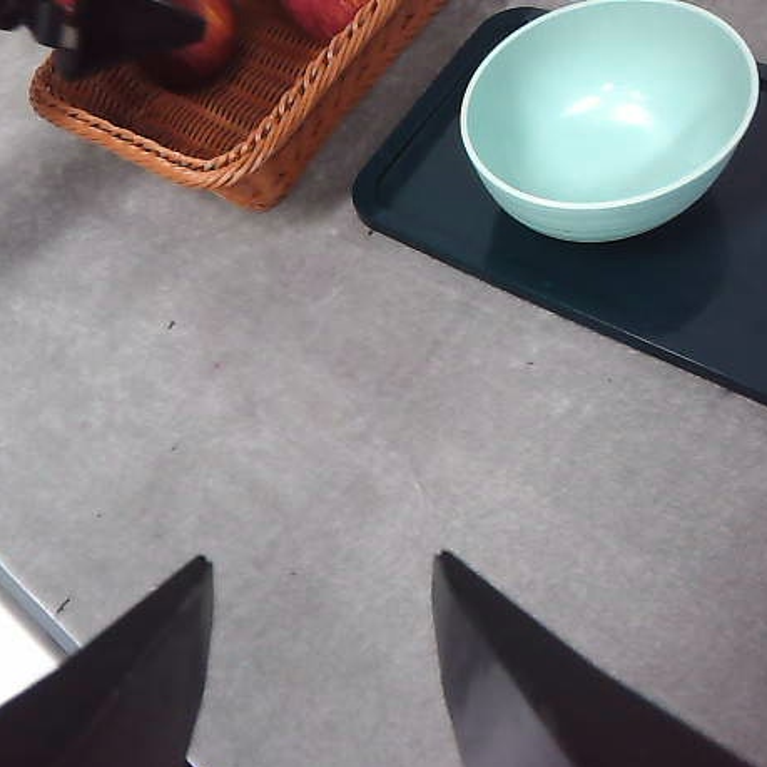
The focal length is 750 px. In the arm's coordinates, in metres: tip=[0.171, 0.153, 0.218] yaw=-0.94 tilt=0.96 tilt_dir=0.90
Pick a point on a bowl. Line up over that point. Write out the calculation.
Bowl: at (609, 112)
Spot straight below the gripper: (501, 735)
Error right in the image ≈ 0.088 m
Error up in the image ≈ 0.279 m
Image right, in the arm's axes = (cos(yaw), sin(yaw)) = (cos(-0.94), sin(-0.94)) = (0.590, -0.808)
Image up, in the arm's axes = (-sin(yaw), cos(yaw)) = (0.808, 0.590)
Move = error right * image right + error up * image up = 0.088 * (0.590, -0.808) + 0.279 * (0.808, 0.590) = (0.277, 0.094) m
Target = tip + move = (0.171, 0.153) + (0.277, 0.094) = (0.448, 0.247) m
Length of the move = sqrt(0.277^2 + 0.094^2) = 0.293 m
Already lined up (within 0.02 m)? 0.293 >= 0.02, so no
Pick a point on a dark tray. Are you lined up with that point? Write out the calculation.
Dark tray: at (727, 291)
Spot straight below the gripper: (501, 735)
Error right in the image ≈ 0.117 m
Error up in the image ≈ 0.172 m
Image right, in the arm's axes = (cos(yaw), sin(yaw)) = (cos(-0.94), sin(-0.94)) = (0.590, -0.808)
Image up, in the arm's axes = (-sin(yaw), cos(yaw)) = (0.808, 0.590)
Move = error right * image right + error up * image up = 0.117 * (0.590, -0.808) + 0.172 * (0.808, 0.590) = (0.208, 0.007) m
Target = tip + move = (0.171, 0.153) + (0.208, 0.007) = (0.379, 0.160) m
Length of the move = sqrt(0.208^2 + 0.007^2) = 0.208 m
Lined up (within 0.02 m)? 0.208 >= 0.02, so no
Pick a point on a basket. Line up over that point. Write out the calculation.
Basket: at (196, 137)
Spot straight below the gripper: (501, 735)
Error right in the image ≈ -0.145 m
Error up in the image ≈ 0.344 m
Image right, in the arm's axes = (cos(yaw), sin(yaw)) = (cos(-0.94), sin(-0.94)) = (0.590, -0.808)
Image up, in the arm's axes = (-sin(yaw), cos(yaw)) = (0.808, 0.590)
Move = error right * image right + error up * image up = -0.145 * (0.590, -0.808) + 0.344 * (0.808, 0.590) = (0.192, 0.320) m
Target = tip + move = (0.171, 0.153) + (0.192, 0.320) = (0.363, 0.473) m
Length of the move = sqrt(0.192^2 + 0.320^2) = 0.373 m
Already lined up (within 0.02 m)? 0.373 >= 0.02, so no
